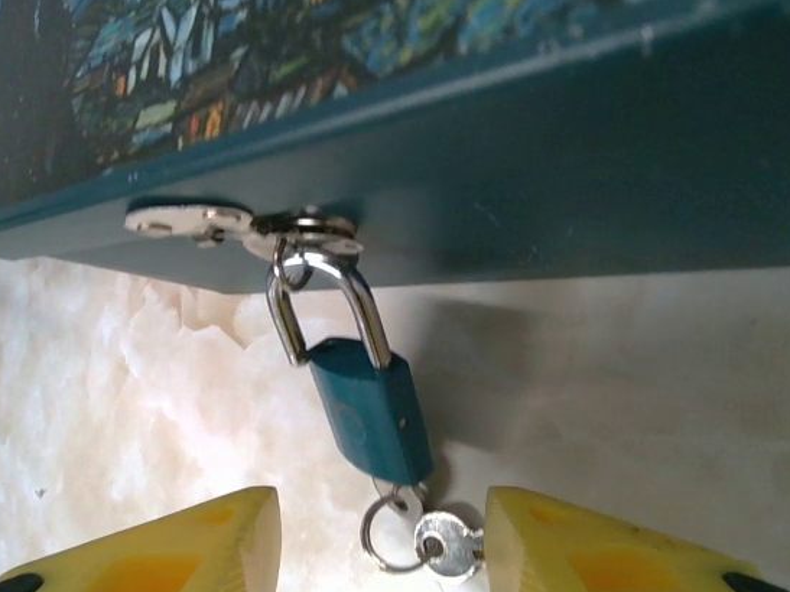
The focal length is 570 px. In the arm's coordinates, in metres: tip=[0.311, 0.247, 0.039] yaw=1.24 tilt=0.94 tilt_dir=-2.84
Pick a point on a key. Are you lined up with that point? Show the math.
Key: at (451, 543)
Going straight down, the gripper lands at: (469, 503)
Gap right in the picture ≈ -0.005 m
Gap up in the picture ≈ -0.008 m
Picture right, in the arm's axes = (cos(yaw), sin(yaw)) = (cos(1.24), sin(1.24)) = (0.325, 0.946)
Picture up, in the arm's axes = (-sin(yaw), cos(yaw)) = (-0.946, 0.325)
Move = gap right · picture right + gap up · picture up = -0.005 · (0.325, 0.946) + (-0.008) · (-0.946, 0.325) = (0.006, -0.007) m
Goal = tip + move = (0.311, 0.247) + (0.006, -0.007) = (0.317, 0.240) m
Length of the move = √(0.006² + (-0.007)²) = 0.009 m
Lined up (within 0.02 m)? 0.009 < 0.02, so yes
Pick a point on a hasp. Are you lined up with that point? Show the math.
Hasp: at (228, 224)
Going straight down, the gripper lands at: (469, 503)
Gap right in the picture ≈ 0.003 m
Gap up in the picture ≈ 0.039 m
Picture right, in the arm's axes = (cos(yaw), sin(yaw)) = (cos(1.24), sin(1.24)) = (0.325, 0.946)
Picture up, in the arm's axes = (-sin(yaw), cos(yaw)) = (-0.946, 0.325)
Move = gap right · picture right + gap up · picture up = 0.003 · (0.325, 0.946) + 0.039 · (-0.946, 0.325) = (-0.036, 0.016) m
Goal = tip + move = (0.311, 0.247) + (-0.036, 0.016) = (0.275, 0.263) m
Length of the move = √((-0.036)² + 0.016²) = 0.039 m
Lined up (within 0.02 m)? 0.039 ≥ 0.02, so no
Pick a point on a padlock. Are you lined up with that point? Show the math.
Padlock: at (369, 410)
Going straight down, the gripper lands at: (469, 503)
Gap right in the picture ≈ -0.005 m
Gap up in the picture ≈ 0.017 m
Picture right, in the arm's axes = (cos(yaw), sin(yaw)) = (cos(1.24), sin(1.24)) = (0.325, 0.946)
Picture up, in the arm's axes = (-sin(yaw), cos(yaw)) = (-0.946, 0.325)
Move = gap right · picture right + gap up · picture up = -0.005 · (0.325, 0.946) + 0.017 · (-0.946, 0.325) = (-0.018, 0.001) m
Goal = tip + move = (0.311, 0.247) + (-0.018, 0.001) = (0.293, 0.248) m
Length of the move = √((-0.018)² + 0.001²) = 0.018 m
Lined up (within 0.02 m)? 0.018 < 0.02, so yes
